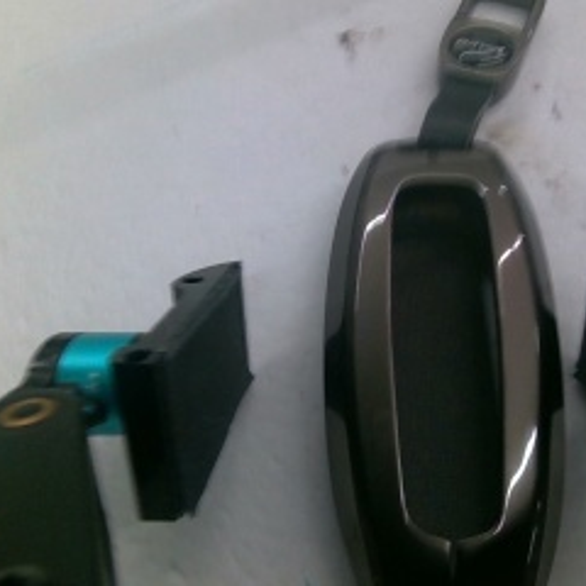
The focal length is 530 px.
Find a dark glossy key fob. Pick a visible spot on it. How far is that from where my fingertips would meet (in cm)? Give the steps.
Where the fingertips would meet: pixel (417, 323), depth ≈ 11.2 cm
Dark glossy key fob: pixel (443, 365), depth ≈ 8.3 cm
Forward = object depth − fingertip depth = 8.3 − 11.2 = -2.9 cm
Right of the fingertips ≈ 0.1 cm
Down from the fingertips ≈ 0.5 cm
Distance = √(forward² + right² + down²) = √((-2.9)² + 0.1² + 0.5²) = 2.9 cm
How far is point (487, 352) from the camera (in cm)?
8.4
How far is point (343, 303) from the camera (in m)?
0.085
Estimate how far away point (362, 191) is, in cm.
9.3
